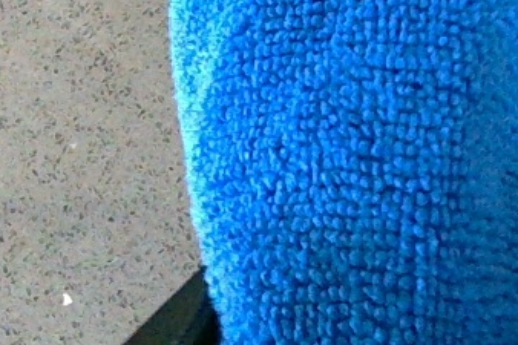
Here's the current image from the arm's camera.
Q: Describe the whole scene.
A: A bright blue, looped-texture cloth fills the right side of the view, very close to the camera. To its left is a speckled beige-grey surface with a small white fleck near the bottom. A dark object is partly visible at the bottom, beside the cloth's edge.
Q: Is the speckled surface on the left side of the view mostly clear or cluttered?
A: It is mostly clear, with just a small white fleck or two on it.
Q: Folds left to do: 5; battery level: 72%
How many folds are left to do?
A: There are 5 folds left to do.
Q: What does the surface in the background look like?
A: Beige-grey with small dark speckles
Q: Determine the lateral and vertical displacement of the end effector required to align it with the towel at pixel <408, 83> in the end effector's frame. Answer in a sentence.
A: Jog 1 mm right and 39 mm up.
